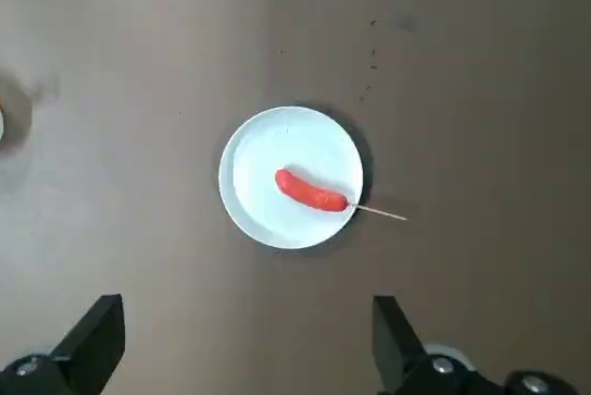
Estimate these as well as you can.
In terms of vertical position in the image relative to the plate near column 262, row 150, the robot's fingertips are further down.
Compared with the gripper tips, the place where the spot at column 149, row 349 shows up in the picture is lower.
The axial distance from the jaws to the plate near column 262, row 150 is 39.7 cm.
